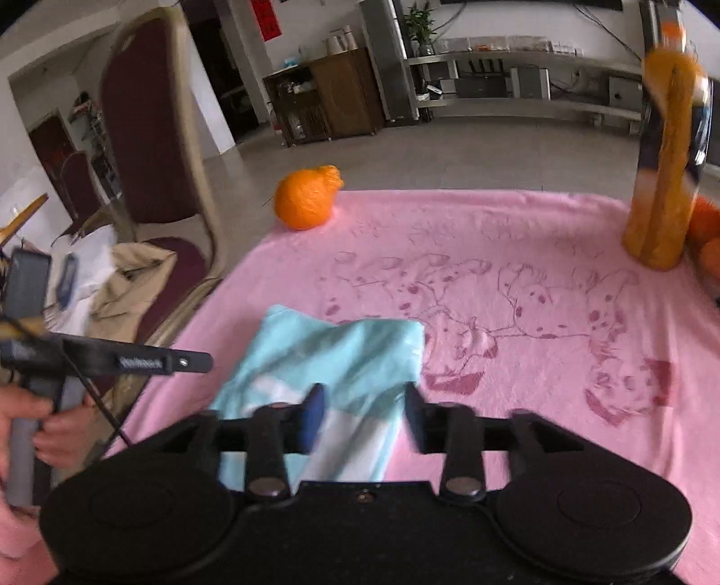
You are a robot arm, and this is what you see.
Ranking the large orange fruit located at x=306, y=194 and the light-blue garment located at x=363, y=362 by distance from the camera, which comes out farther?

the large orange fruit

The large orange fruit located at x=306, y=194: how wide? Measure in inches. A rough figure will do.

4 inches

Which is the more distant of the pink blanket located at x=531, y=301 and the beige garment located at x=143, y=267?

the beige garment

